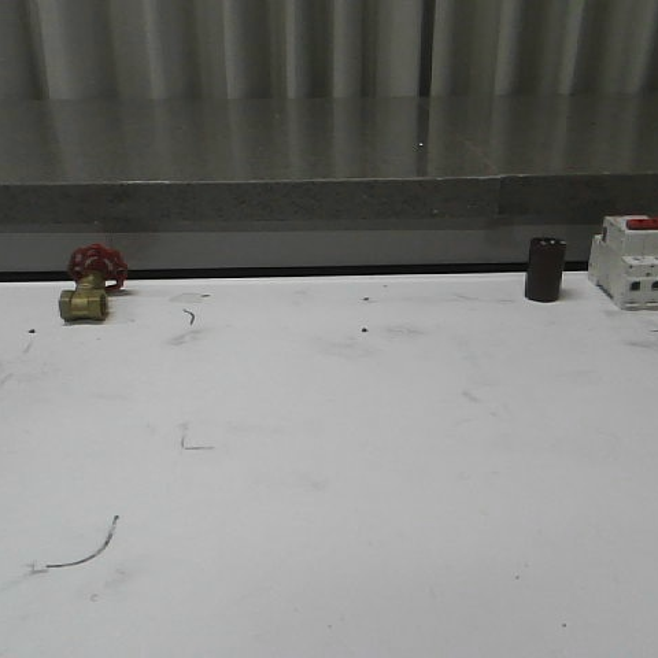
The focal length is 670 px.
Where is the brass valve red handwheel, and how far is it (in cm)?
(99, 272), 60.2 cm
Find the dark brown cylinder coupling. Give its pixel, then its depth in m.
(544, 272), 0.578 m
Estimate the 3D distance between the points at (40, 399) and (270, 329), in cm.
18.4
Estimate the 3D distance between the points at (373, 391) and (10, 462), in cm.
23.0
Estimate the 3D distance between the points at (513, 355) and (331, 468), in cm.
19.1
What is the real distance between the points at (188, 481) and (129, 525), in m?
0.043
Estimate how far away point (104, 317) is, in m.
0.568
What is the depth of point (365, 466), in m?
0.385
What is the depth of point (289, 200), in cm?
62.4
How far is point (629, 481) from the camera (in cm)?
36.9
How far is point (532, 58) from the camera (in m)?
1.272
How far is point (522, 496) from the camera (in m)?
0.360
